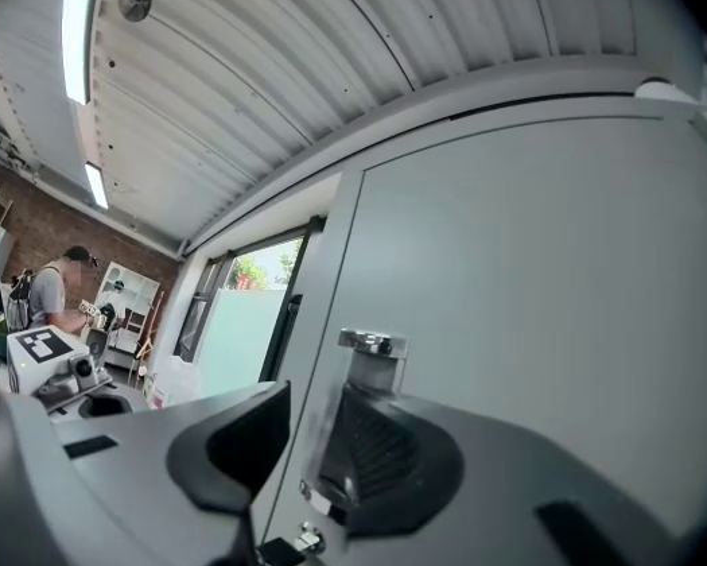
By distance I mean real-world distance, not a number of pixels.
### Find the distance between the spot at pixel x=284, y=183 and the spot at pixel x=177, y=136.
1.07 metres.

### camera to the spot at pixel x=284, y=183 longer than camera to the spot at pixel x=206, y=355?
No.

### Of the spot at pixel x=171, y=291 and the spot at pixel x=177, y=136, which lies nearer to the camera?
The spot at pixel x=177, y=136.

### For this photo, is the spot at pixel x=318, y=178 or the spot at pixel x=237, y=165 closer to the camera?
The spot at pixel x=318, y=178.

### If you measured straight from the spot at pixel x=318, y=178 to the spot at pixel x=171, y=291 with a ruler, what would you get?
3.82 metres.

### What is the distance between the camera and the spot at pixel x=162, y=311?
2.86 metres.

